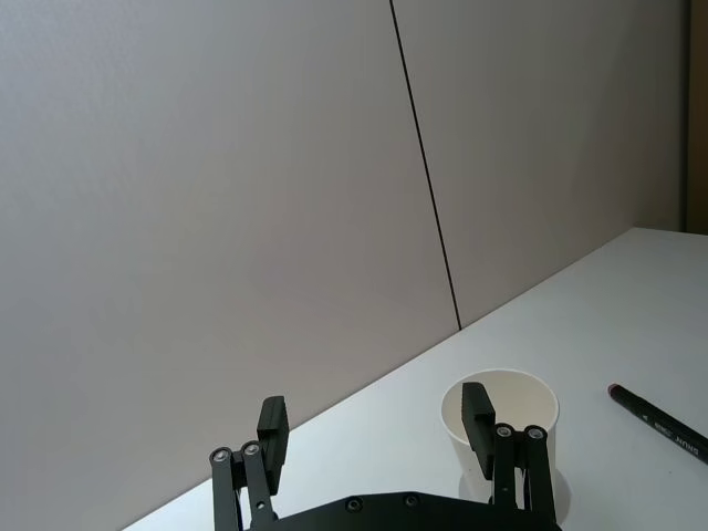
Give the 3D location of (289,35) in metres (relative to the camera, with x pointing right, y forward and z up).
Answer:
(-0.067, 0.438, 0.225)

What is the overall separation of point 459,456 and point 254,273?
27.3cm

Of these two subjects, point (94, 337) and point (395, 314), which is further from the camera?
point (395, 314)

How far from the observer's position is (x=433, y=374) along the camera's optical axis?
1.793 ft

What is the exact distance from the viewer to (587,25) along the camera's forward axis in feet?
2.092

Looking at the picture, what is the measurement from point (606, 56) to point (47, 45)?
73.0 centimetres

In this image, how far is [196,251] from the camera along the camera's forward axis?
435 millimetres

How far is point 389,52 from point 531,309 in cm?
40.1

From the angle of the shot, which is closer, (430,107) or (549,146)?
(430,107)

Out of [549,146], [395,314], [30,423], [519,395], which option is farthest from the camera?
[549,146]

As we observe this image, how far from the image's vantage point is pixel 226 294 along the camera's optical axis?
459 millimetres

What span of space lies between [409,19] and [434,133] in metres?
0.133

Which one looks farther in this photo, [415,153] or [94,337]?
[415,153]

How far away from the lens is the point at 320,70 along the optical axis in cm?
46.1

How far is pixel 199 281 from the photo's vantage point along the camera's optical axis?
44.3cm

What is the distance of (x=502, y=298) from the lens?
26.14 inches

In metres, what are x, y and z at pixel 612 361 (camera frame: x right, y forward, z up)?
(0.298, 0.502, -0.119)

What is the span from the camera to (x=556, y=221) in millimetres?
694

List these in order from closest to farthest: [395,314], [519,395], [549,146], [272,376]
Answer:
1. [519,395]
2. [272,376]
3. [395,314]
4. [549,146]

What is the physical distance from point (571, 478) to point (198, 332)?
0.378 meters

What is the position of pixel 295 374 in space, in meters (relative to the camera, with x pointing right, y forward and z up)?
(-0.071, 0.517, -0.137)

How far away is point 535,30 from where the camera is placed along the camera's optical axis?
0.592 metres

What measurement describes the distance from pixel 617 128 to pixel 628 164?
0.074 meters
